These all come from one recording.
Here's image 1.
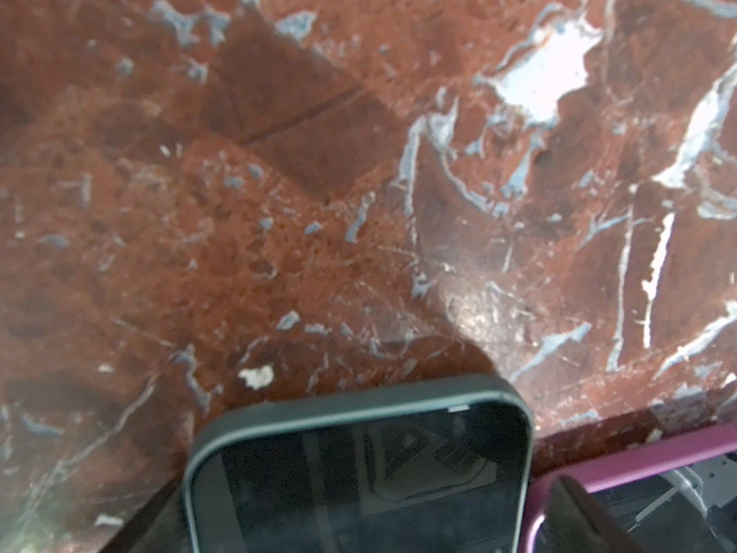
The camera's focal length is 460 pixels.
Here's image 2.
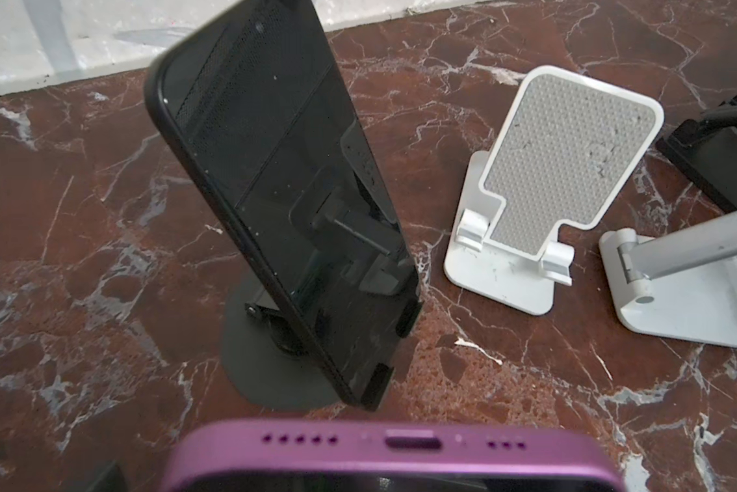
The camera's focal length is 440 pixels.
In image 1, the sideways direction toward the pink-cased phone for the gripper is right.
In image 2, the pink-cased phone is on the left.
